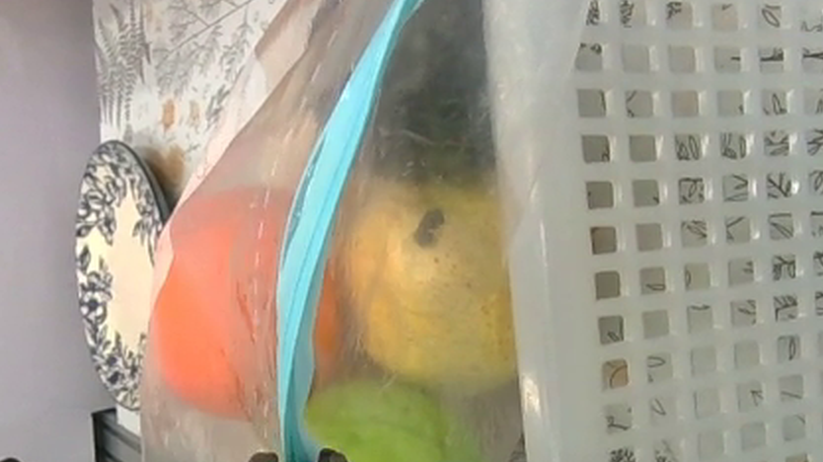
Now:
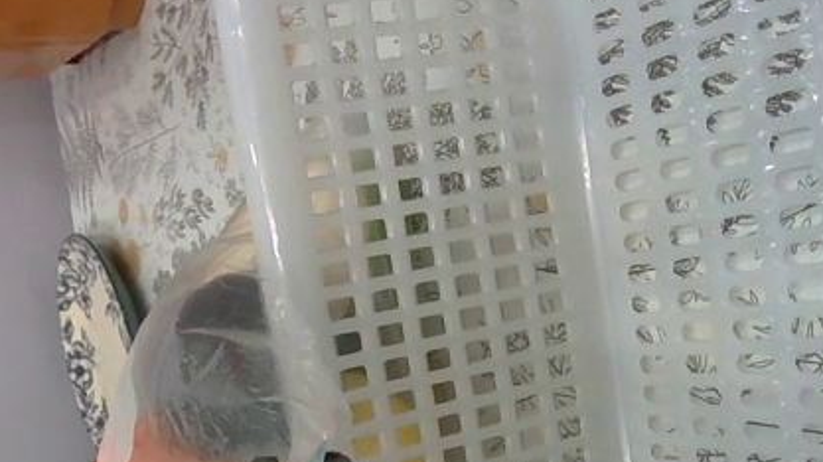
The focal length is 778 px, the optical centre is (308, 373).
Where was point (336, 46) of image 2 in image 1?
out of view
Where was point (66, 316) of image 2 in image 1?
[83, 244]
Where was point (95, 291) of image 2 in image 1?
[122, 211]
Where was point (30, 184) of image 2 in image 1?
[57, 98]
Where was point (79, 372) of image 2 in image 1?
[92, 305]
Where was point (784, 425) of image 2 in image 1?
out of view
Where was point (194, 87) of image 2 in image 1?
out of view
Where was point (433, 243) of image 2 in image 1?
out of view
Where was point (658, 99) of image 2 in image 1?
out of view
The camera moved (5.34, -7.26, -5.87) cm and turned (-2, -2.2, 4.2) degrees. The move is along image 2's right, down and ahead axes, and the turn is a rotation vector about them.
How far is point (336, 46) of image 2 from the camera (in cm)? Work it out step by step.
In image 1: out of view, so can't triangulate
Estimated depth ≈ 22.4 cm
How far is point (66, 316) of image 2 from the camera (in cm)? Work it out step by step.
In image 1: (83, 244)
Lens distortion: small
With the camera's turn undone = (83, 244) rotated by (2, 2.2, -4.2) degrees = (104, 233)
Parallax in y = 233 − 316 = -83 px
Pixels from centre = 233 − 373 = -140 px
Depth = (focal length × move down − pixels from centre × move ahead) / parallax = (778 × (-7.26) − (-140) × (-5.87)) / (-83) = (-5648.28 − 821.8) / (-83) = -6470.08 / (-83) = 78.0 cm
